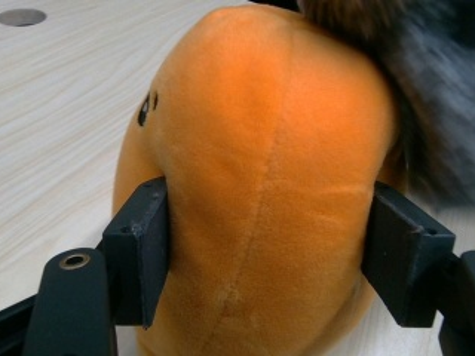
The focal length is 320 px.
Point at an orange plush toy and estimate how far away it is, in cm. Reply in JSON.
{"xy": [264, 128], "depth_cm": 7.4}
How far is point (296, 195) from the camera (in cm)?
7.5
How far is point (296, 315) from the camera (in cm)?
7.9
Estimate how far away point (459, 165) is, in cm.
9.1
